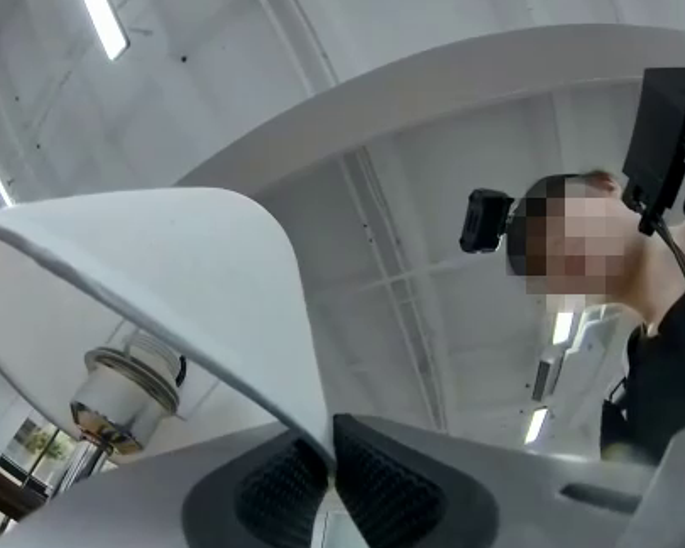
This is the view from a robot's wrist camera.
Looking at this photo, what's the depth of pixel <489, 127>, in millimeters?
1812 mm.
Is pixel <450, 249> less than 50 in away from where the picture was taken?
Nope.
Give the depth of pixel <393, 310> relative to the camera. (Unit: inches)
114.2 in.
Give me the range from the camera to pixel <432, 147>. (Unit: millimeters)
1978 mm.
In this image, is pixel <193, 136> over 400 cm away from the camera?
Nope.
